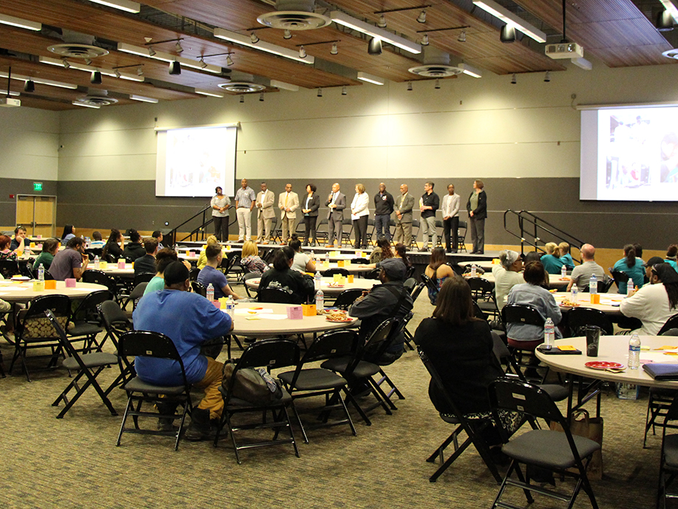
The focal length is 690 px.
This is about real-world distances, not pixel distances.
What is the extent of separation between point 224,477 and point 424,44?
11.2 metres

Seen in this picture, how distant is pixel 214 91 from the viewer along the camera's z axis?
20.9 metres

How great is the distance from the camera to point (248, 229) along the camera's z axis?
19.4 meters

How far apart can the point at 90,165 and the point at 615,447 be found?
23.4 m

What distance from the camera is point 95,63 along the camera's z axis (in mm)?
16477

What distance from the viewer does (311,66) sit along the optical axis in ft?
56.0

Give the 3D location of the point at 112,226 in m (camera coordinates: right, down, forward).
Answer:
(-7.96, -1.00, 24.19)

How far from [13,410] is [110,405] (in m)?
0.77

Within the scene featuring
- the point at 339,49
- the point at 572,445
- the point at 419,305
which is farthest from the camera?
the point at 339,49

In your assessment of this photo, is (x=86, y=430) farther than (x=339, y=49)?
No

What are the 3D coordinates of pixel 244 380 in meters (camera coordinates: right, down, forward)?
(-0.60, 0.79, 4.34)

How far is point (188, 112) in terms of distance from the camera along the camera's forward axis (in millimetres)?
22510

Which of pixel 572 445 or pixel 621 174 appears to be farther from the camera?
pixel 621 174

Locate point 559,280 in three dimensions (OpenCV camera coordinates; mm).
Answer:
(2750, 328, 8691)

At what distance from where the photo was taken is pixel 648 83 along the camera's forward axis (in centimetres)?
1603

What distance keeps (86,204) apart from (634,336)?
23.7m

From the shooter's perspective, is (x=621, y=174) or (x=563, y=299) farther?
(x=621, y=174)

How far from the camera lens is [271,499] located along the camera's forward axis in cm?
378

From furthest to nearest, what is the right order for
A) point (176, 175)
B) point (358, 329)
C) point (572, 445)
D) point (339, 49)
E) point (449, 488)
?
point (176, 175), point (339, 49), point (358, 329), point (449, 488), point (572, 445)

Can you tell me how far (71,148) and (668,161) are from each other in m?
19.9

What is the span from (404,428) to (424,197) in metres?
11.1

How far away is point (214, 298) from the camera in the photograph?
6.93 metres

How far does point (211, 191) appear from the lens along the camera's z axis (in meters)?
21.9
